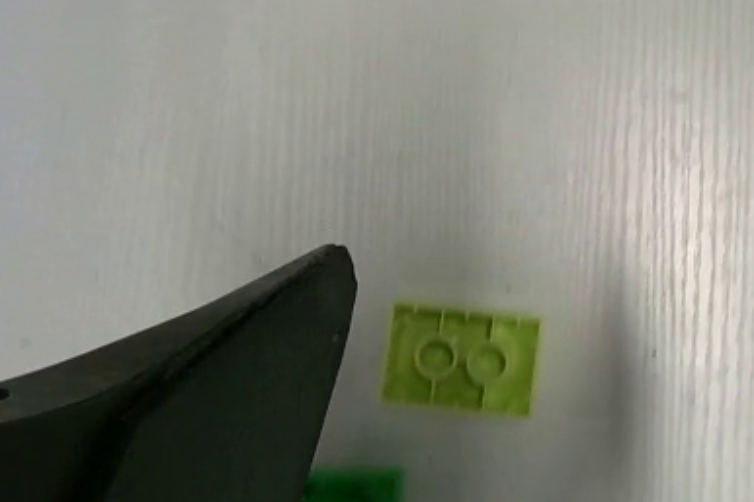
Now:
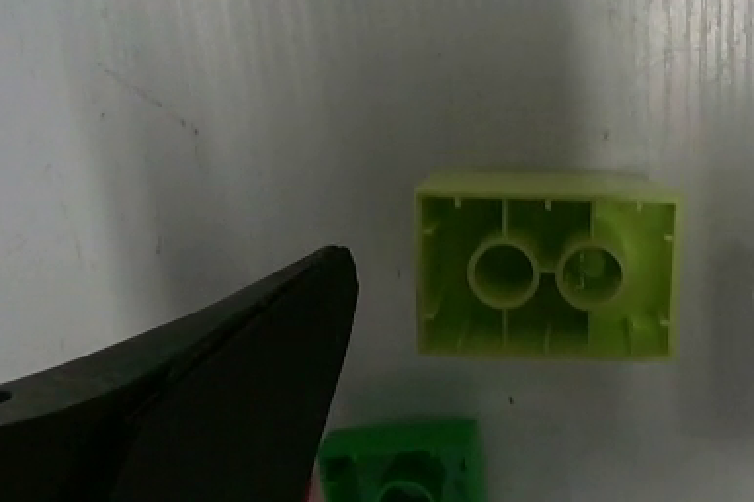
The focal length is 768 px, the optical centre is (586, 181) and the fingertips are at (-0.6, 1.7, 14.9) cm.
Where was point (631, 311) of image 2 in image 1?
[509, 388]
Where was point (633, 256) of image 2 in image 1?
[514, 355]
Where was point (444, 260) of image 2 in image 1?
[401, 346]
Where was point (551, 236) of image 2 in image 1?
[467, 339]
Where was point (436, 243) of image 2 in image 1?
[398, 334]
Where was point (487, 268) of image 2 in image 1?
[426, 354]
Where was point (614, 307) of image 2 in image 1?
[499, 385]
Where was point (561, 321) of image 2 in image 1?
[466, 392]
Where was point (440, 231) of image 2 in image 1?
[402, 327]
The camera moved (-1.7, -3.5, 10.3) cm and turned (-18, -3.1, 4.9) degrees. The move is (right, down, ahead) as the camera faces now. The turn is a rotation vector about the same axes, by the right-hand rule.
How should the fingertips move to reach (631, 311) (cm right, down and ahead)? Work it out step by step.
Same point in image 1: (509, 388)
Lens distortion: small
Without the rotation = (509, 388) rotated by (18, 3.1, -4.9) degrees = (560, 146)
Disparity in y = 146 − 311 = -165 px
Pixels from centre = 146 − 181 = -35 px
Depth = (focal length × move down − pixels from centre × move ahead) / disparity = (768 × (-3.5) − (-35) × 10.3) / (-165) = (-2688 − (-360.5)) / (-165) = -2327.5 / (-165) = 14.1 cm
Right of the camera = (x − centre x) × depth / focal length = (631 − 586) × 14.1 / 768 = 0.8 cm
Down from the camera = (y − centre y) × depth / focal length = (311 − 181) × 14.1 / 768 = 2.4 cm
From the fingertips = (right, down, depth) − fingertips = (0.8, 2.4, 14.1) − (-0.6, 1.7, 14.9) = (1.4, 0.7, -0.8) cm
Would the fingertips close on that exact spot? yes
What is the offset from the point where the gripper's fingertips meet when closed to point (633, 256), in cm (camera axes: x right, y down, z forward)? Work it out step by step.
Same point in image 1: (514, 355)
Lens distortion: small
Without the rotation = (514, 355) rotated by (18, 3.1, -4.9) degrees = (562, 114)
Disparity in y = 114 − 256 = -142 px
Pixels from centre = 114 − 181 = -67 px
Depth = (focal length × move down − pixels from centre × move ahead) / disparity = (768 × (-3.5) − (-67) × 10.3) / (-142) = (-2688 − (-690.1)) / (-142) = -1997.9 / (-142) = 14.1 cm
Right of the camera = (x − centre x) × depth / focal length = (633 − 586) × 14.1 / 768 = 0.9 cm
Down from the camera = (y − centre y) × depth / focal length = (256 − 181) × 14.1 / 768 = 1.4 cm
From the fingertips = (right, down, depth) − fingertips = (0.9, 1.4, 14.1) − (-0.6, 1.7, 14.9) = (1.5, -0.3, -0.8) cm
Would the fingertips close on that exact spot? yes
